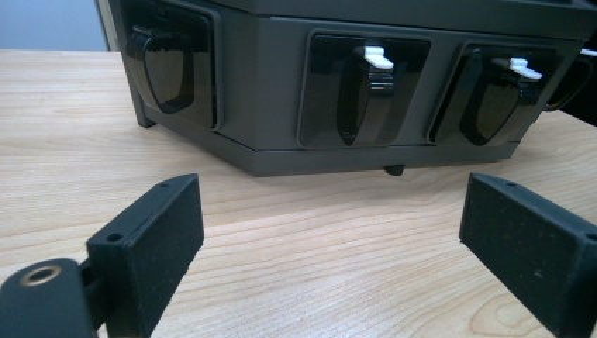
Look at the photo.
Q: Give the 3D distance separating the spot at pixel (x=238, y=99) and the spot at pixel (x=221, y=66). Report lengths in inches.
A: 0.8 inches
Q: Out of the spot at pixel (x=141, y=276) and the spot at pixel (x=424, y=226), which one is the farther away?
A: the spot at pixel (x=424, y=226)
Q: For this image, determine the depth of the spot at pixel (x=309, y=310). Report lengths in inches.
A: 5.9 inches
